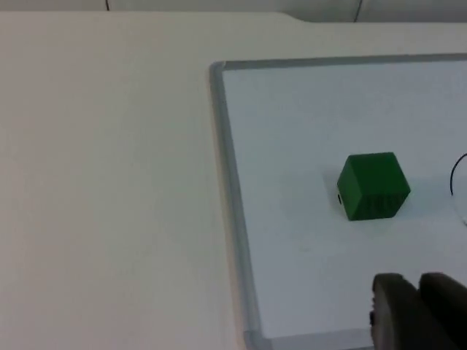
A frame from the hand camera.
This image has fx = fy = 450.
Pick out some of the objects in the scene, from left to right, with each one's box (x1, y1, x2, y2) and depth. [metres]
- whiteboard: [214, 56, 467, 350], 0.545 m
- green cube: [337, 152, 411, 221], 0.430 m

